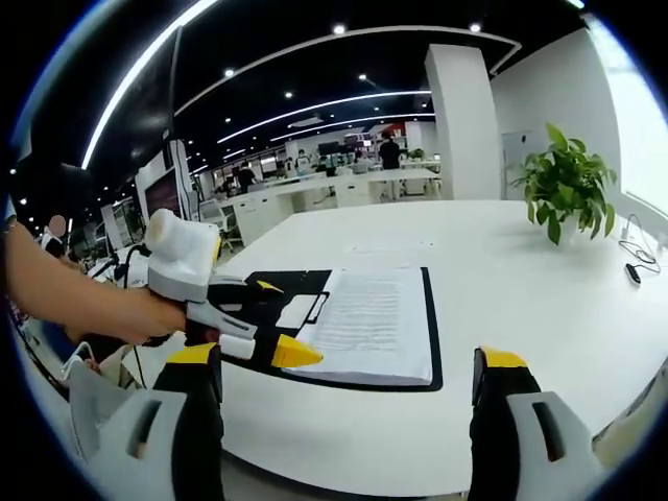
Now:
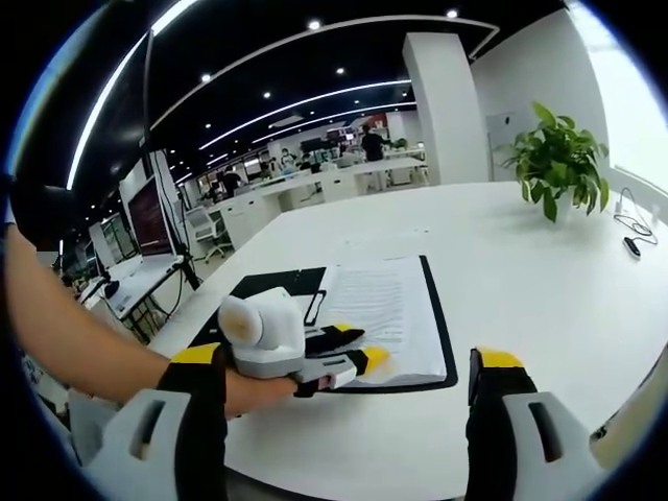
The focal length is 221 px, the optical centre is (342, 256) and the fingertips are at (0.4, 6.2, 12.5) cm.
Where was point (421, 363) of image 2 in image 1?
[411, 367]
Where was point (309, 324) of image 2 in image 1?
[310, 321]
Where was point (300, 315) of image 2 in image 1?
[302, 313]
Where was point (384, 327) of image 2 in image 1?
[380, 330]
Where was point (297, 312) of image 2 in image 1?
[300, 310]
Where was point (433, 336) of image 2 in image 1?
[424, 343]
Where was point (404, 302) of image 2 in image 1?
[401, 309]
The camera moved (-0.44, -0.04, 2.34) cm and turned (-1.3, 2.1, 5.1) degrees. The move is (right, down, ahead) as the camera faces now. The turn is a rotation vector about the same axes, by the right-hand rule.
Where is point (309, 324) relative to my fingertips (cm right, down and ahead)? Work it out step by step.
Same point in image 1: (310, 321)
Lens distortion: small
Corrected for the turn = (310, 321) rotated by (1.3, -2.1, -5.1) degrees = (308, 319)
Shift in y = 319 - 324 = -5 px, too small to triangulate
Estimated depth ≈ 35.2 cm
Right of the camera ≈ -5.6 cm
Down from the camera ≈ 11.2 cm
Offset = (right, down, depth) - fingertips = (-5.6, 11.2, 35.2) - (0.4, 6.2, 12.5) = (-6.0, 5.0, 22.7) cm
Would closing now pinch that exact spot? no
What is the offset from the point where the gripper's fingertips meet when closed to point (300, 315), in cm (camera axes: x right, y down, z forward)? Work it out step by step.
Same point in image 1: (302, 313)
Lens distortion: small
Corrected for the turn = (302, 313) rotated by (1.3, -2.1, -5.1) degrees = (299, 312)
Shift in y = 312 - 315 = -3 px, too small to triangulate
Estimated depth ≈ 18.4 cm
Right of the camera ≈ -3.7 cm
Down from the camera ≈ 5.1 cm
Offset = (right, down, depth) - fingertips = (-3.7, 5.1, 18.4) - (0.4, 6.2, 12.5) = (-4.1, -1.1, 5.9) cm
Would closing now pinch that exact spot? no
